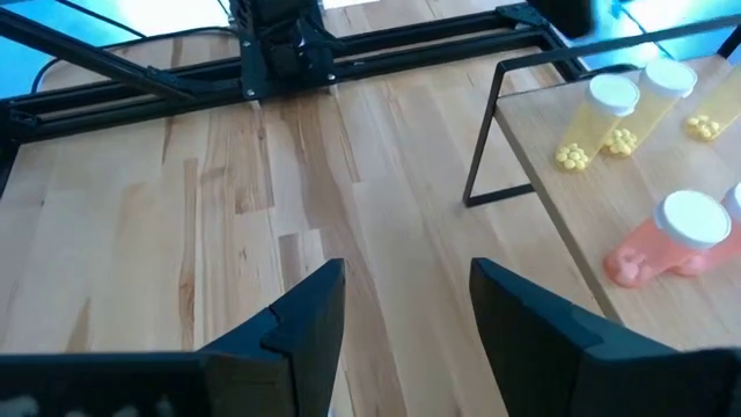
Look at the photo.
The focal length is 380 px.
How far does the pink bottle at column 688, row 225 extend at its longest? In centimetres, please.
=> About 6.4 cm, I think.
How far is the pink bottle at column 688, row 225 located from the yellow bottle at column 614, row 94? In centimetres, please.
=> The distance is about 8.3 cm.
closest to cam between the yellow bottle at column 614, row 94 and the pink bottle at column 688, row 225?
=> The pink bottle is the nearer one.
